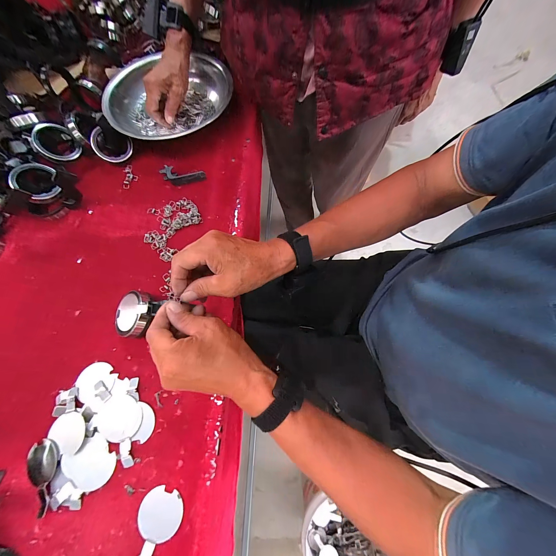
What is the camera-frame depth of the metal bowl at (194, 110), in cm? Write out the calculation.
Edges: (102, 96), (232, 96)
Physical span parallel to the image plane ≈ 27.0 cm
Apparent span = 232 − 102 = 130 px
Focal length ≈ 240 px
Distance from the camera = focal length × physical span / apparent span = 240 × 27.0 / 130 = 49.8 cm
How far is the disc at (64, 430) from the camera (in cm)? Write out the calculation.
Edges: (70, 411), (70, 455)
Physical span parallel to the image plane ≈ 5.9 cm
Apparent span = 455 − 411 = 44 px
Distance from the camera = focal length × physical span / apparent span = 240 × 5.9 / 44 = 32.2 cm
